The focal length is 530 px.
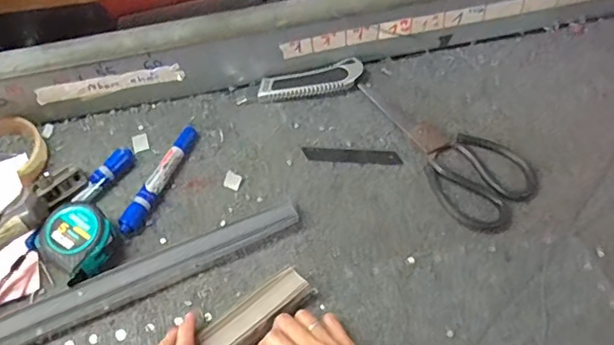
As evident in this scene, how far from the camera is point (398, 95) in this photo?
0.612m

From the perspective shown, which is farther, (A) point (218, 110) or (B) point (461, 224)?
(A) point (218, 110)

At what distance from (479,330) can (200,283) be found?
0.828 ft

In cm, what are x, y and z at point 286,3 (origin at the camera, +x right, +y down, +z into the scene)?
(-2.2, -17.5, 55.8)

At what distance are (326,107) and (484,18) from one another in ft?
0.671

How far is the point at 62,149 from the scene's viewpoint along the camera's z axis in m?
0.564

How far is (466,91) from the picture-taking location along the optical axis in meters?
0.612

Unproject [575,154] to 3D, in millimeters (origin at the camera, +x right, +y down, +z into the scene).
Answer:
(274, -18, 576)

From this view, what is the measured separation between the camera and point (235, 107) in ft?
1.946

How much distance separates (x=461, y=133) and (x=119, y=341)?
39.9 centimetres

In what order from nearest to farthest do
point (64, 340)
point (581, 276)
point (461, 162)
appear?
point (64, 340) → point (581, 276) → point (461, 162)

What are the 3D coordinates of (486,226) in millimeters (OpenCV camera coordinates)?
(172, 53, 531)

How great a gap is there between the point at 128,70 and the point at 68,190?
0.139 m

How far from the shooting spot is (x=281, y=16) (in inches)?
22.06

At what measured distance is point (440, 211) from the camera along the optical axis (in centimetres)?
53.9

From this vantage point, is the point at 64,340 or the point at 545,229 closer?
the point at 64,340

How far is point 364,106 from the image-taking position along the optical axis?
1.977ft

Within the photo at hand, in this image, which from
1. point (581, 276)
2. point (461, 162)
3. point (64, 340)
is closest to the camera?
point (64, 340)

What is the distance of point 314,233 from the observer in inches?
20.45

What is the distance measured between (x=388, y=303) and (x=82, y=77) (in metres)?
0.380

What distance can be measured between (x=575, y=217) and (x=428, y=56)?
23.6 cm

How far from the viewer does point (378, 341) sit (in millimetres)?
465
